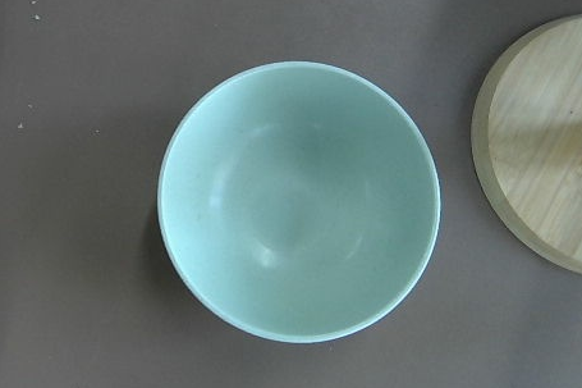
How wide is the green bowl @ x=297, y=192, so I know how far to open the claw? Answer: ~0.133 meters
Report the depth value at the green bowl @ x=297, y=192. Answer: ~0.331 meters
